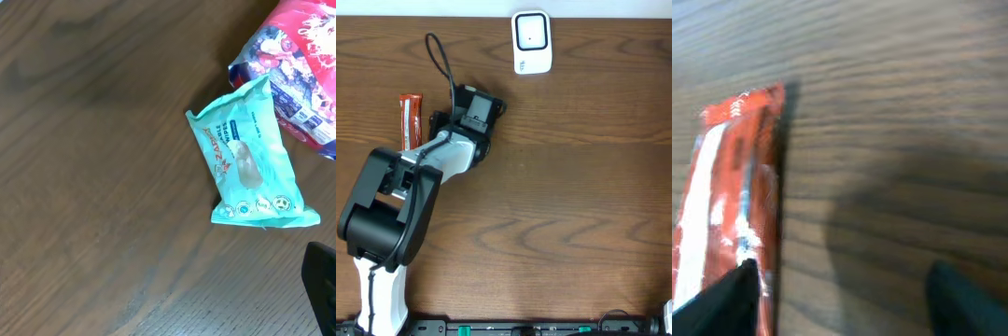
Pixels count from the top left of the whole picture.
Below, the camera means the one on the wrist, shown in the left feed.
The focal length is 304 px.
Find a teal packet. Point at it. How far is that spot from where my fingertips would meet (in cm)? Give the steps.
Where the fingertips would meet: at (140, 278), depth ≈ 9.5 cm
Teal packet: at (250, 160), depth ≈ 24.4 cm
Ahead = object depth − fingertip depth = 24.4 − 9.5 = 14.9 cm
Right of the fingertips ≈ 8.9 cm
Down from the fingertips ≈ -4.0 cm
Distance = √(ahead² + right² + down²) = √(14.9² + 8.9² + (-4.0)²) = 17.8 cm
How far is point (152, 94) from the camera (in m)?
0.304
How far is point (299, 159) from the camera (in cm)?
27.9
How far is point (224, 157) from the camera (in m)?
0.260
